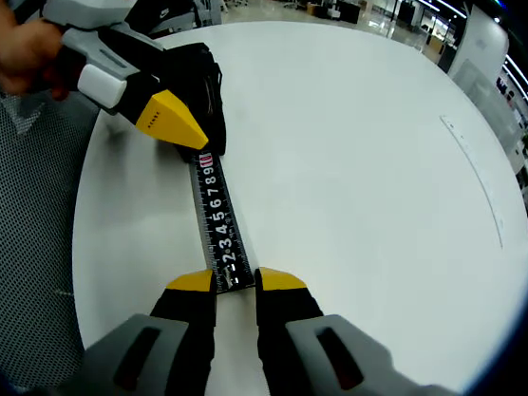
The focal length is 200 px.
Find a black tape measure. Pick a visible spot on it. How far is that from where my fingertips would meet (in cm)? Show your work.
Where the fingertips would meet: pixel (243, 266), depth ~ 12.5 cm
Black tape measure: pixel (220, 235), depth ~ 12.5 cm
Ahead = object depth - fingertip depth = 12.5 - 12.5 = 0.0 cm
Right of the fingertips ~ -1.5 cm
Down from the fingertips ~ -2.3 cm
Total distance = sqrt(ahead**2 + right**2 + down**2) = sqrt(0.0**2 + (-1.5)**2 + (-2.3)**2) = 2.7 cm
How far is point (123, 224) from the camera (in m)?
0.148
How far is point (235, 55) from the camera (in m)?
0.296
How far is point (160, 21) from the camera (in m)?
0.687
